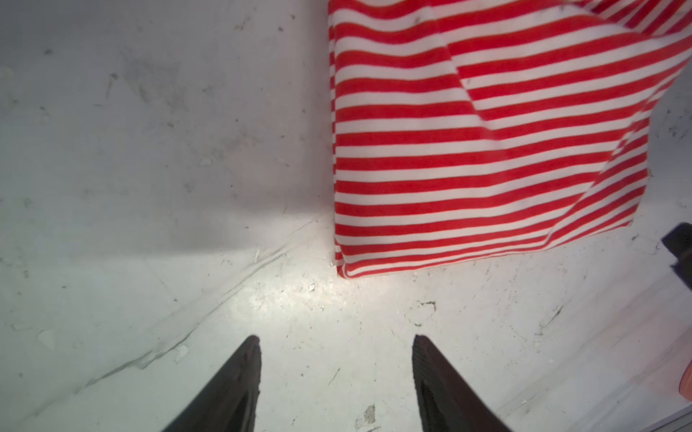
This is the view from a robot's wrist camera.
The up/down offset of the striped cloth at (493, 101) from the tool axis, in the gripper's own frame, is 8.1 cm up.
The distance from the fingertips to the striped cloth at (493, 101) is 12.0 cm.
